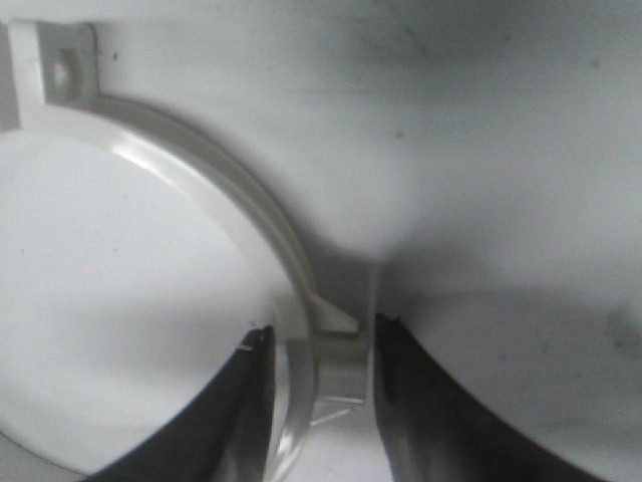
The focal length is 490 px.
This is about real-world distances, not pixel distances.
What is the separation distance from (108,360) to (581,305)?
0.410 ft

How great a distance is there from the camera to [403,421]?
0.294 ft

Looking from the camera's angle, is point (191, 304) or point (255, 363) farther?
point (191, 304)

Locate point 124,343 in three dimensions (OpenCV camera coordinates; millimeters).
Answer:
(-53, 32, 137)

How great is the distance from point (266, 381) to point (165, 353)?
48mm

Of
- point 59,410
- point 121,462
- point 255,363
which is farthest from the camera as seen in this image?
point 59,410

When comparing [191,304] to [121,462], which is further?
[191,304]

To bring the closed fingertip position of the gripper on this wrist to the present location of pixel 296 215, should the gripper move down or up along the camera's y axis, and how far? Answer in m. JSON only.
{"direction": "up", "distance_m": 0.035}

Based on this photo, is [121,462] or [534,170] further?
[534,170]

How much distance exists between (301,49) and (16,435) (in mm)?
139

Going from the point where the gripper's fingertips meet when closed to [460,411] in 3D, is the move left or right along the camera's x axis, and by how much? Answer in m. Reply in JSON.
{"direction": "right", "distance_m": 0.019}

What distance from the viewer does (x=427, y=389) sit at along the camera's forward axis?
8.4cm

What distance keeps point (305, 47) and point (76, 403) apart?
0.387 feet

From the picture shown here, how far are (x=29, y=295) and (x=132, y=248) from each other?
0.113 ft

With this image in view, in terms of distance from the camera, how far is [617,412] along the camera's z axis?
0.420 feet

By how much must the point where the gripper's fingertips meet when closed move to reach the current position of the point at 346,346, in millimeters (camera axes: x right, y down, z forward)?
(4, -4, 2)

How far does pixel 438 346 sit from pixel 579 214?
0.151 ft

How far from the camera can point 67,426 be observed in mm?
147

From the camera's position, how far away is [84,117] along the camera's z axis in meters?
0.100

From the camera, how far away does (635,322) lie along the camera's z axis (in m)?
0.120

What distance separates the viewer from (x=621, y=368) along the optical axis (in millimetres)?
124

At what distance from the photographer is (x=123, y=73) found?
11.4cm

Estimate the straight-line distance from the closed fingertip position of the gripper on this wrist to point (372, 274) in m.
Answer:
0.024

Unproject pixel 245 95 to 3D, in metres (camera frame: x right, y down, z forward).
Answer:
(-0.016, -0.030, 0.113)

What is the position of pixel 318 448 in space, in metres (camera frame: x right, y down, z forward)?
(0.000, 0.062, 0.141)

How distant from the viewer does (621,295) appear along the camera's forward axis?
0.388 feet

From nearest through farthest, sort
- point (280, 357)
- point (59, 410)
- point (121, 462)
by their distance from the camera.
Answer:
point (121, 462)
point (280, 357)
point (59, 410)
